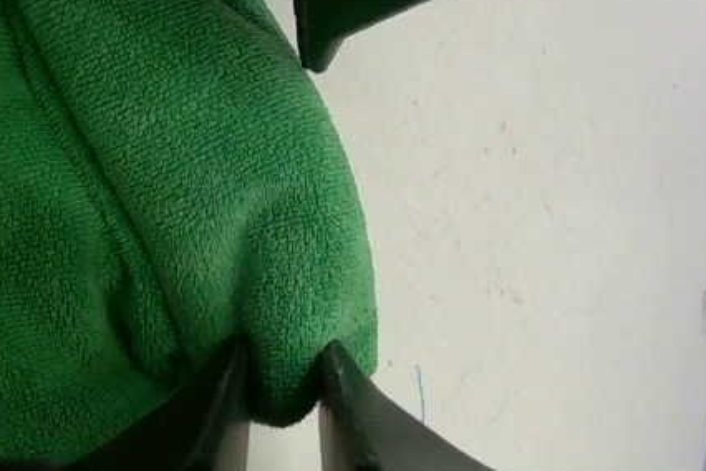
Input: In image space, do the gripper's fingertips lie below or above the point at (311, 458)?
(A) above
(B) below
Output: A
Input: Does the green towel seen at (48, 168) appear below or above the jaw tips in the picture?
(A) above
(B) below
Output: A
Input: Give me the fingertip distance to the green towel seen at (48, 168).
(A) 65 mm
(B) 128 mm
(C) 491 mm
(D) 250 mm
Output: A
